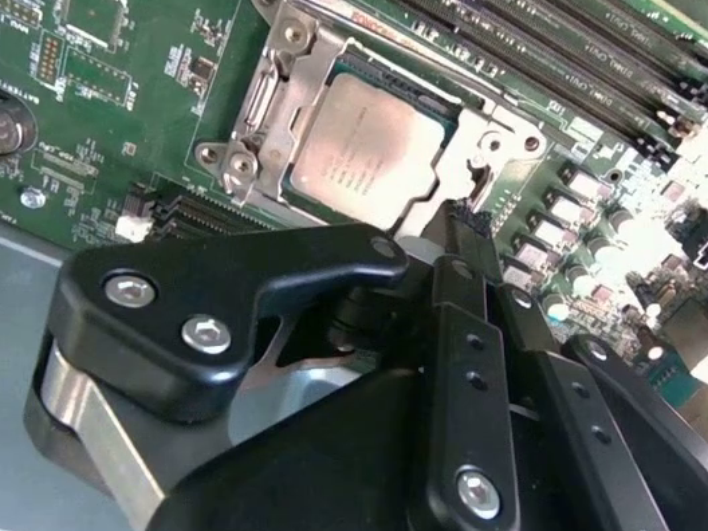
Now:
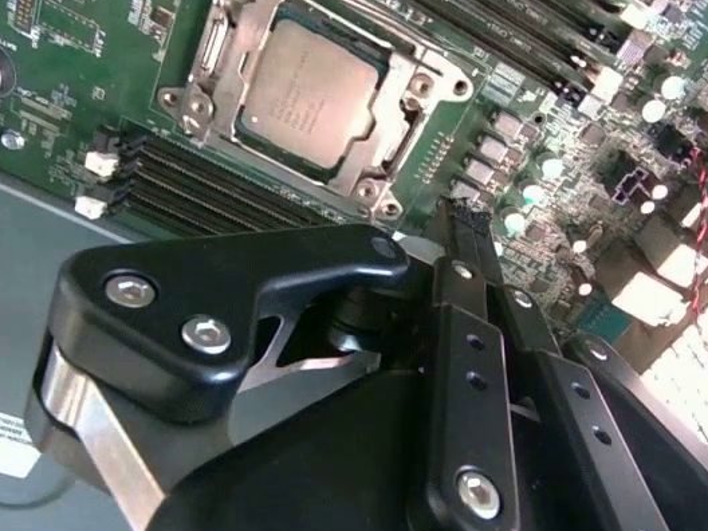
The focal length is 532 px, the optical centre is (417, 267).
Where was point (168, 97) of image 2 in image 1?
[206, 152]
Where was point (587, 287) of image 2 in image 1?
[658, 351]
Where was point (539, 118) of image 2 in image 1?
[615, 175]
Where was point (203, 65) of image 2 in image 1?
[248, 120]
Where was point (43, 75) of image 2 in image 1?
[68, 130]
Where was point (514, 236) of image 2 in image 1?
[579, 296]
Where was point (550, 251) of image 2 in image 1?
[617, 311]
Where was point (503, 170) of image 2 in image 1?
[573, 230]
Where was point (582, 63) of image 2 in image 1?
[670, 119]
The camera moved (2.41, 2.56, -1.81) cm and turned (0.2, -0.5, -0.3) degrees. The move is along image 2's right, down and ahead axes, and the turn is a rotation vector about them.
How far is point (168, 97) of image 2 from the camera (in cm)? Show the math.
In image 1: (206, 152)
Lens distortion: small
Without the rotation = (206, 152) rotated by (-0.2, 0.5, 0.3) degrees = (212, 153)
Shift in y = 153 - 97 = 56 px
Pixels from centre = 153 - 267 = -114 px
Depth = (focal length * move down - pixels from centre * move ahead) / shift = (532 * 2.56 - (-114) * (-1.81)) / 56 = (1361.92 - 206.34) / 56 = 1155.58 / 56 = 20.6 cm
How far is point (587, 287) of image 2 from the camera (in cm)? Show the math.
In image 1: (658, 351)
Lens distortion: small
Without the rotation = (658, 351) rotated by (-0.2, 0.5, 0.3) degrees = (663, 355)
Shift in x = 663 - 587 = 76 px
Pixels from centre = 663 - 417 = 246 px
Depth = (focal length * move right - pixels from centre * move ahead) / shift = (532 * 2.41 - 246 * (-1.81)) / 76 = (1282.12 - (-445.26)) / 76 = 1727.38 / 76 = 22.7 cm
